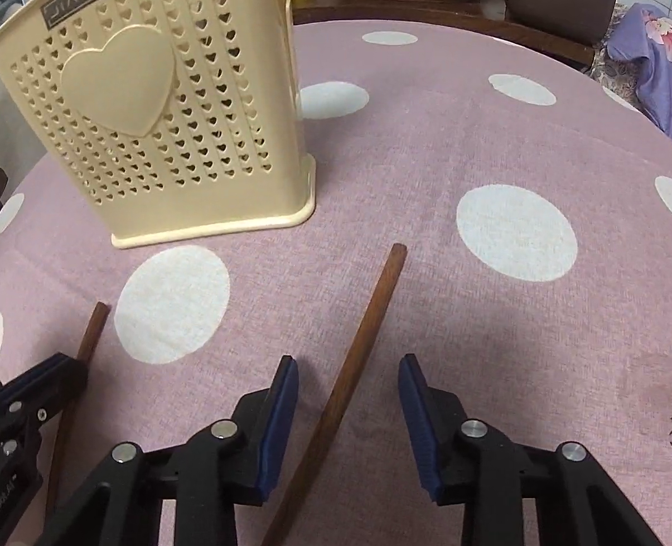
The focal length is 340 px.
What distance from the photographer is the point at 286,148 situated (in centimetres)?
14.5

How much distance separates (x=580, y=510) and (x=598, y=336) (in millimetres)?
110

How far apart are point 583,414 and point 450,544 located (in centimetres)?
7.5

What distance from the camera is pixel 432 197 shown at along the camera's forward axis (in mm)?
181

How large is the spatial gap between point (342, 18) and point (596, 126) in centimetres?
53.9

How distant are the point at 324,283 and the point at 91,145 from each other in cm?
13.6

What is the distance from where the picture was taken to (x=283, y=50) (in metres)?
0.111

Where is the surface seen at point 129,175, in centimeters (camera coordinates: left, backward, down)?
(10.5, -14.6, -4.9)

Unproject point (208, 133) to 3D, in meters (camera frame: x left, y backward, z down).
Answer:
(0.055, -0.131, -0.060)

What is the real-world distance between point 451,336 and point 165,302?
0.138 m

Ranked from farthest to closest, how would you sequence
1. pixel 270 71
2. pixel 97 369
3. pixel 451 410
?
pixel 97 369, pixel 270 71, pixel 451 410

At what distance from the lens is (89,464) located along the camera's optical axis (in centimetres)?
11.1

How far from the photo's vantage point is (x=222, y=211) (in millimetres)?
172

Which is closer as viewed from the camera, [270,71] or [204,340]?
[270,71]

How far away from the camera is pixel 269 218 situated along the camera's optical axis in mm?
177

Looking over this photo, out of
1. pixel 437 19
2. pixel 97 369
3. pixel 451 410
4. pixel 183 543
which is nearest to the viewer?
pixel 183 543

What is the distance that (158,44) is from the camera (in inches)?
3.61

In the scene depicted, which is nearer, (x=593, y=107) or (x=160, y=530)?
(x=160, y=530)

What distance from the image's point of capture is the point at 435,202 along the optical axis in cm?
17.9

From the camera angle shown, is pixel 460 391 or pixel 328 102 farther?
pixel 328 102

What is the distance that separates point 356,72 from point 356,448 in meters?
0.318

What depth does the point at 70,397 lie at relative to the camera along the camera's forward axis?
0.393 ft

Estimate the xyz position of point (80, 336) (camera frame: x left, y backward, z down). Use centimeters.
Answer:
(14.6, -15.3, 3.5)
